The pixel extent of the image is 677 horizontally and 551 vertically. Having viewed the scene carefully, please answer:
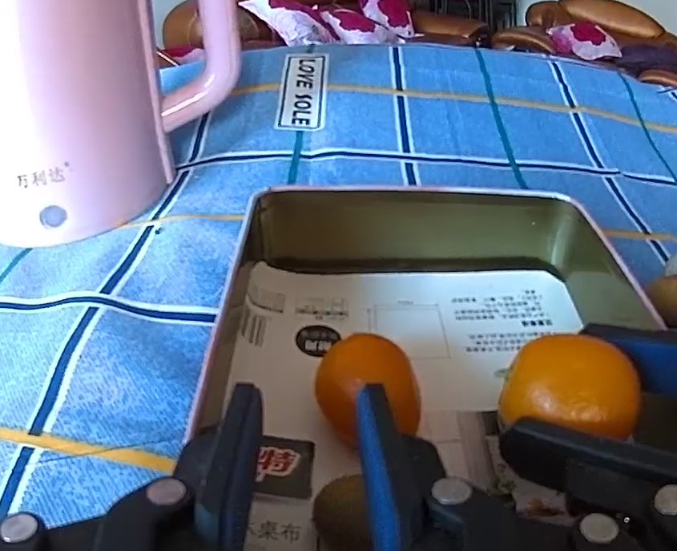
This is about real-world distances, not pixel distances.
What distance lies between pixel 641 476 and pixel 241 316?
148mm

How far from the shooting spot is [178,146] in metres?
0.354

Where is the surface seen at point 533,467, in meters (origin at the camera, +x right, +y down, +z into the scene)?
(0.048, 0.046, 0.106)

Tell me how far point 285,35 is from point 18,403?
2.254 metres

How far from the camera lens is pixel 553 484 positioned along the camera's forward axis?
0.103 m

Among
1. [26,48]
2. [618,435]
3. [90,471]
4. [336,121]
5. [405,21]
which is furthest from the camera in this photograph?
[405,21]

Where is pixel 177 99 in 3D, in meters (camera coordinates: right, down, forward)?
(-0.104, -0.115, 0.293)

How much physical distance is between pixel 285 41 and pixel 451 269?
217.1 cm

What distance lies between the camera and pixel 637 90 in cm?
39.6

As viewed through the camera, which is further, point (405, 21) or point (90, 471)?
point (405, 21)

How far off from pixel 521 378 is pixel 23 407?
6.88 inches

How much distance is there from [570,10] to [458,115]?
12.380 ft

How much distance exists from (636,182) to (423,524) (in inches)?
13.82

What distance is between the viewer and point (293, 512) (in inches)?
5.38

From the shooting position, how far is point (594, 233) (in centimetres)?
19.0

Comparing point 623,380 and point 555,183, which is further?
point 555,183

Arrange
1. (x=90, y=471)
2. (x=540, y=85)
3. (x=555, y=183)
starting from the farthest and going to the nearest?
(x=540, y=85), (x=555, y=183), (x=90, y=471)

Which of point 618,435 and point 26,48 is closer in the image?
point 618,435

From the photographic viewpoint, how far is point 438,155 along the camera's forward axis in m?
0.337

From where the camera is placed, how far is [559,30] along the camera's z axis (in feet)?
9.557

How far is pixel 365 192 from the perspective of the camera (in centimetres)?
21.3

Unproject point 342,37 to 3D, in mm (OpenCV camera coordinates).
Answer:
(34, -1210, 2288)

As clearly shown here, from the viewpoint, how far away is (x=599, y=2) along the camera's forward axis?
3.015m
